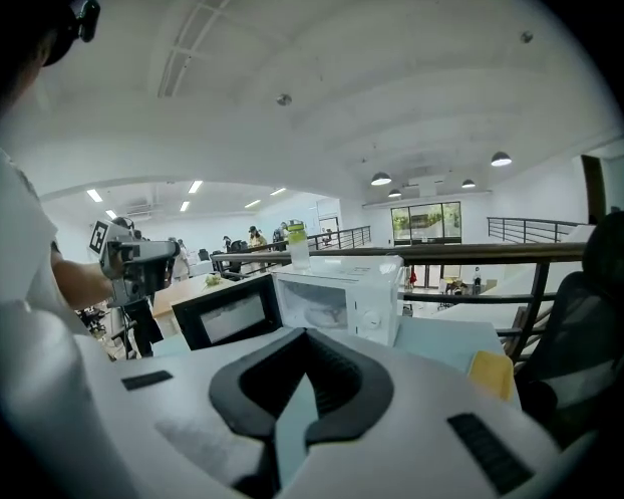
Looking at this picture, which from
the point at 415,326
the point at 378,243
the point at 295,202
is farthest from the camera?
the point at 378,243

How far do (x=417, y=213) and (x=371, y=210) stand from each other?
88.23 inches

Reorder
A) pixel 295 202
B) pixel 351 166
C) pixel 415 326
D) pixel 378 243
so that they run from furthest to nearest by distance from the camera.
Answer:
1. pixel 378 243
2. pixel 295 202
3. pixel 351 166
4. pixel 415 326

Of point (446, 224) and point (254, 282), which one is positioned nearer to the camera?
point (254, 282)

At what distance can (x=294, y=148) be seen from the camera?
10.148 ft

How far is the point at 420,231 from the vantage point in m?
6.303

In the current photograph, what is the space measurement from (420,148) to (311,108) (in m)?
3.472

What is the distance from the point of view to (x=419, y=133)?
9.719 ft

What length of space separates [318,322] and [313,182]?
12.693ft

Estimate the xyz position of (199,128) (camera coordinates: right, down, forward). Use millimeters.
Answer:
(-1665, -1814, 1565)

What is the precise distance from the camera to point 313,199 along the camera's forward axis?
5778mm

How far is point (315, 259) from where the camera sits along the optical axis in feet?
2.229

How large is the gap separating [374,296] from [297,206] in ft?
19.958

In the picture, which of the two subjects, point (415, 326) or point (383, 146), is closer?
point (415, 326)

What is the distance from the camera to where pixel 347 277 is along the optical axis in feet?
1.265

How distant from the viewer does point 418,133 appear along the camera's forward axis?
2.972 m

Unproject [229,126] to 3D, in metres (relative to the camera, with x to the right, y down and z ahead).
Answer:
(-1.361, -2.056, 1.910)

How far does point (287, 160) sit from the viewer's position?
302.8 centimetres

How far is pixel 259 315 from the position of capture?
0.541 metres

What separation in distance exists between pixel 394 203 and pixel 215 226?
26.268ft

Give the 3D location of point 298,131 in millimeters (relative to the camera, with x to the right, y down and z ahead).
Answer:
(-310, -2829, 3074)

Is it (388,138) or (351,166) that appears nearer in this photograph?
(388,138)

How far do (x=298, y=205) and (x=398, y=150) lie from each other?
4105 mm
